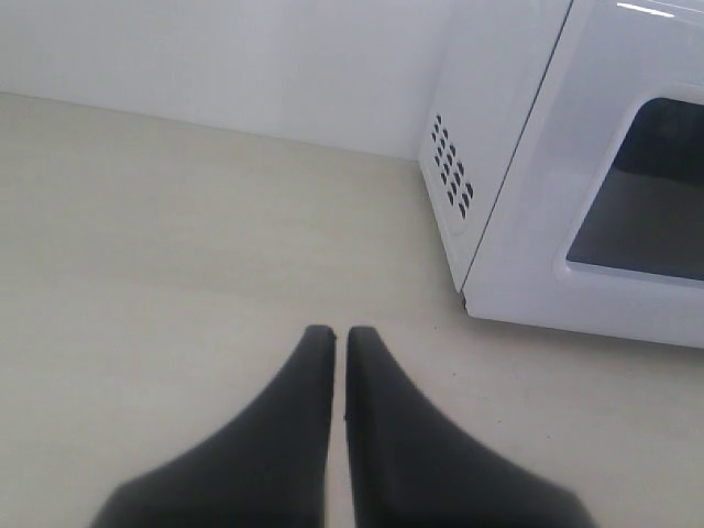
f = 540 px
lens-to-pixel [278, 155] distance:
0.625 m
distance camera to pixel [183, 188]:
0.526 m
farther target (pixel [161, 288], pixel [204, 395]):
pixel [161, 288]
pixel [111, 422] → pixel [278, 155] length:
0.380 m
nearer item, pixel [111, 422] vs pixel [54, 61]:
pixel [111, 422]
